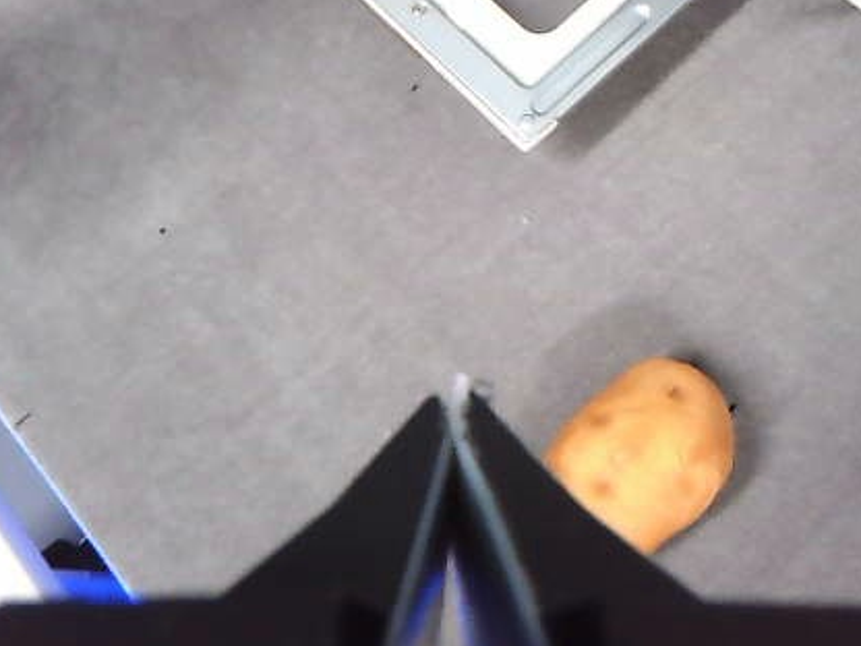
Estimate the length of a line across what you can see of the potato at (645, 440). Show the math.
Actual span ≈ 6.1 cm
Opposite edges: (598, 393), (711, 506)
Apparent span = √((711 - 598)² + (506 - 393)²) = 160 px
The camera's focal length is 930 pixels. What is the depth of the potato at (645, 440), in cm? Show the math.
Depth = focal length × actual span / apparent span = 930 × 6.1 / 160 = 35.5 cm
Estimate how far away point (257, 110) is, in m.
0.48
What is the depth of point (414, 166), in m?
0.46
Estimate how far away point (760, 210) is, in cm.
43.7
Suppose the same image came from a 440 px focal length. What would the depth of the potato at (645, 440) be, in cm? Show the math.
Depth = focal length × actual span / apparent span = 440 × 6.1 / 160 = 16.8 cm
